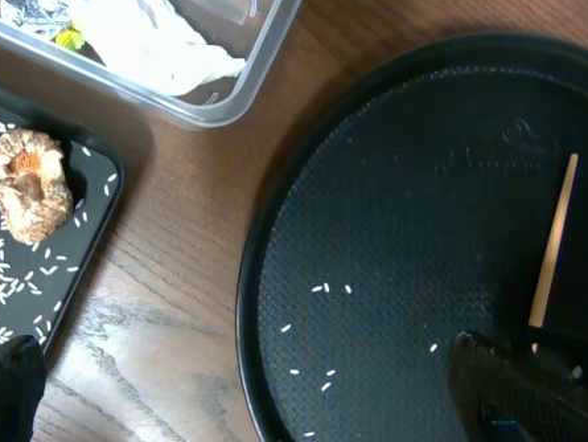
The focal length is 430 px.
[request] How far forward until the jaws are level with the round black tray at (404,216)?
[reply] ~183 millimetres
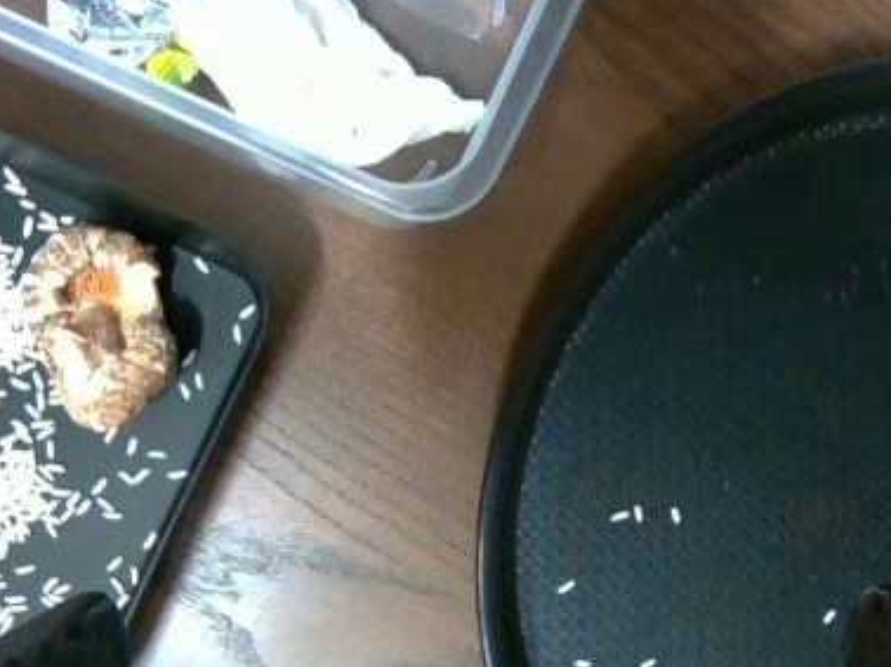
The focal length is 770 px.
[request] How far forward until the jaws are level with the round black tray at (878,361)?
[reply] ~191 millimetres
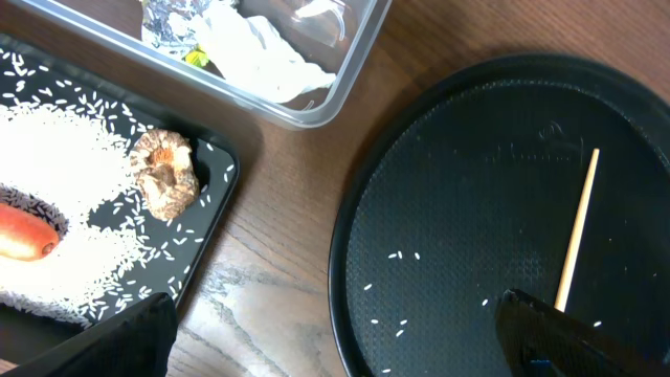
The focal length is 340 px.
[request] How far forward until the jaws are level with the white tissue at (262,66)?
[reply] ~188 millimetres
